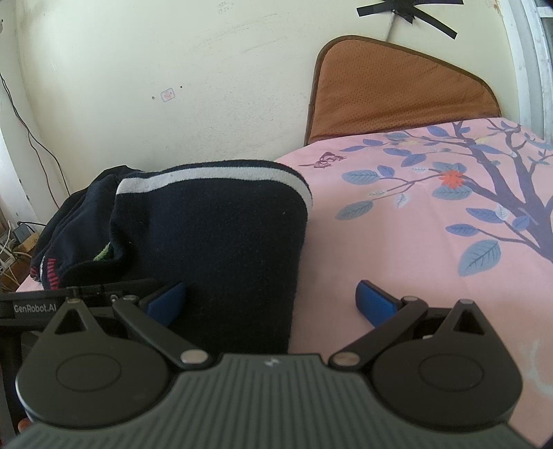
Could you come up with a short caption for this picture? Gripper beside dark fabric on a bed
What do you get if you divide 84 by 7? It's 12
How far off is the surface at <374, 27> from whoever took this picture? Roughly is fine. 13 inches.
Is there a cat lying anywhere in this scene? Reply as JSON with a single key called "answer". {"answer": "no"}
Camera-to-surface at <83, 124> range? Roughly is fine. 21 inches.
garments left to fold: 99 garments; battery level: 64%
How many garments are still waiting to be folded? There are 99 garments left to fold.
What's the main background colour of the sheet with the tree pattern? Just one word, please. Pink
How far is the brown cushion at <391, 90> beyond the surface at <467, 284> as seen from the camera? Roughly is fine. 10 inches.
